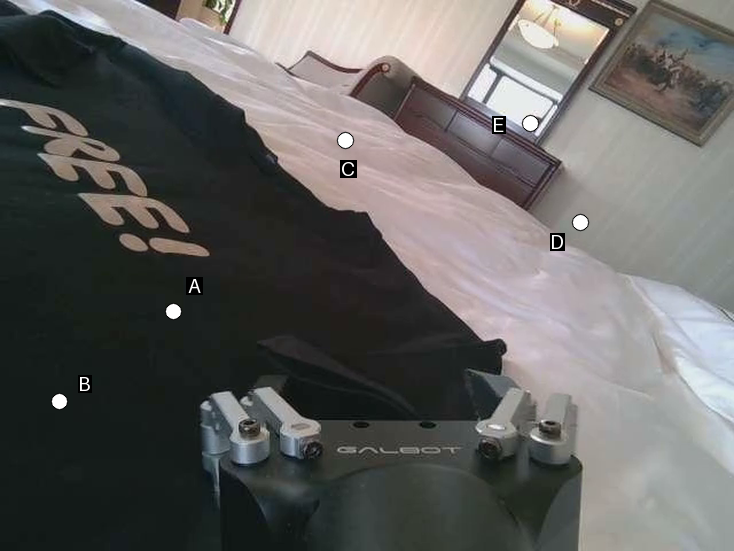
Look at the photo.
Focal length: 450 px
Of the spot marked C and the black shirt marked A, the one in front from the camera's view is the black shirt marked A.
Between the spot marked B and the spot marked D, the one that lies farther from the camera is the spot marked D.
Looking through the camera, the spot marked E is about 3084 millimeters away.
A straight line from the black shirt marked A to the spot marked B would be 67 millimeters long.
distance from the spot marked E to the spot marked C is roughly 2766 millimeters
